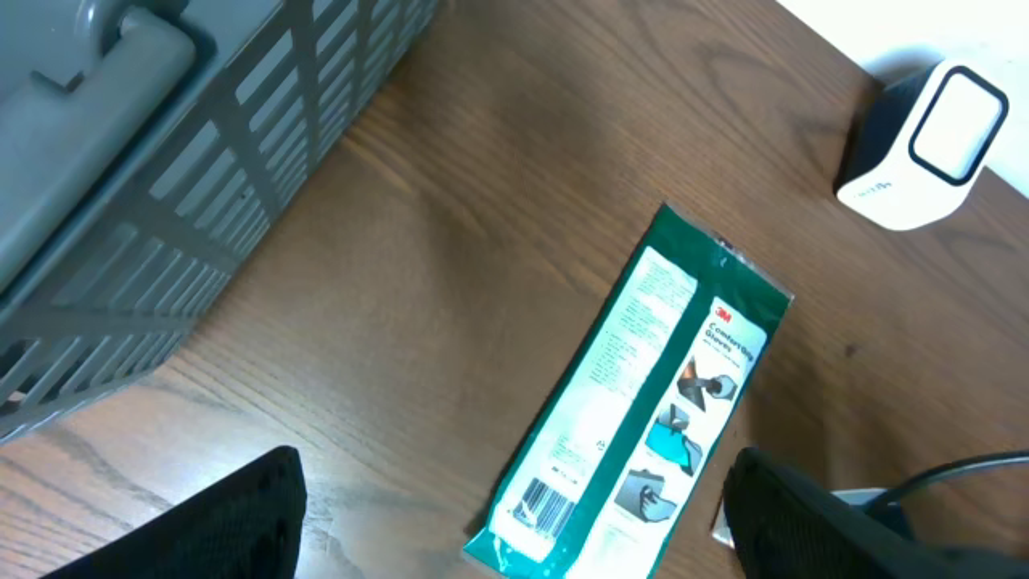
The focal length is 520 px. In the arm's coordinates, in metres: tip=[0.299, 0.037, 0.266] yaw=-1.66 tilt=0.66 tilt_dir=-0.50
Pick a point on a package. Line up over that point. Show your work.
Package: pixel (598, 483)
Going straight down, the gripper lands at: (395, 394)
Error right in the picture ≈ 0.143 m
Error up in the picture ≈ -0.063 m
Picture right, in the arm's axes = (cos(yaw), sin(yaw)) = (cos(-1.66), sin(-1.66)) = (-0.089, -0.996)
Picture up, in the arm's axes = (-sin(yaw), cos(yaw)) = (0.996, -0.089)
Move = error right × picture right + error up × picture up = 0.143 × (-0.089, -0.996) + (-0.063) × (0.996, -0.089) = (-0.075, -0.137) m
Target = tip + move = (0.299, 0.037) + (-0.075, -0.137) = (0.224, -0.100) m
Distance to move = √((-0.075)² + (-0.137)²) = 0.156 m
Already lined up (within 0.02 m)? 0.156 ≥ 0.02, so no
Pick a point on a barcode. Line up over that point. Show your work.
Barcode: pixel (544, 507)
Going straight down, the gripper lands at: (395, 394)
Error right in the picture ≈ 0.102 m
Error up in the picture ≈ -0.077 m
Picture right, in the arm's axes = (cos(yaw), sin(yaw)) = (cos(-1.66), sin(-1.66)) = (-0.089, -0.996)
Picture up, in the arm's axes = (-sin(yaw), cos(yaw)) = (0.996, -0.089)
Move = error right × picture right + error up × picture up = 0.102 × (-0.089, -0.996) + (-0.077) × (0.996, -0.089) = (-0.086, -0.095) m
Target = tip + move = (0.299, 0.037) + (-0.086, -0.095) = (0.213, -0.058) m
Distance to move = √((-0.086)² + (-0.095)²) = 0.128 m
Already lined up (within 0.02 m)? 0.128 ≥ 0.02, so no
